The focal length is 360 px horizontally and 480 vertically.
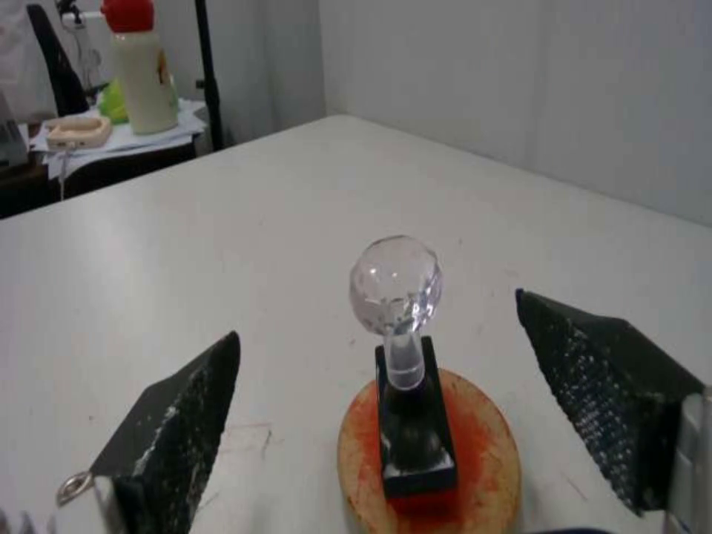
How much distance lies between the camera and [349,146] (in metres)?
0.47

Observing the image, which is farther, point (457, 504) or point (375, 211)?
point (375, 211)

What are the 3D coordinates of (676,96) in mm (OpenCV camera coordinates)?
(235, -95, 262)

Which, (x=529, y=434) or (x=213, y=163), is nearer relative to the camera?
(x=529, y=434)

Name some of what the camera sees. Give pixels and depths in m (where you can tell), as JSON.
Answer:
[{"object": "stamp", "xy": [403, 356]}, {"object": "red-capped bottle", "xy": [137, 59], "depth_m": 0.692}]

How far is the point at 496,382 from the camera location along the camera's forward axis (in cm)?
19.5

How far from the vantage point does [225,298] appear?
0.26m

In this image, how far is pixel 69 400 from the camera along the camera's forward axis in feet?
0.66

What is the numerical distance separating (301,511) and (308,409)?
0.144ft

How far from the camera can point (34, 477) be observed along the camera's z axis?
16.8 cm

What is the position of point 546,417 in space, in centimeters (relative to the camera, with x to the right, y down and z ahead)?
(9.3, 5.5, 17.6)

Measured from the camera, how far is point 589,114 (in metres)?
0.31

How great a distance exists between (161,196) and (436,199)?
0.988 ft

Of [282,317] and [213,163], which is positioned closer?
[282,317]

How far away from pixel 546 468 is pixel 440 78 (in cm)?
34.9

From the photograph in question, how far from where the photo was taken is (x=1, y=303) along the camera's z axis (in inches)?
10.54

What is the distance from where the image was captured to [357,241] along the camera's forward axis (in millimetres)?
306

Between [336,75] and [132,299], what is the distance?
16.73 inches
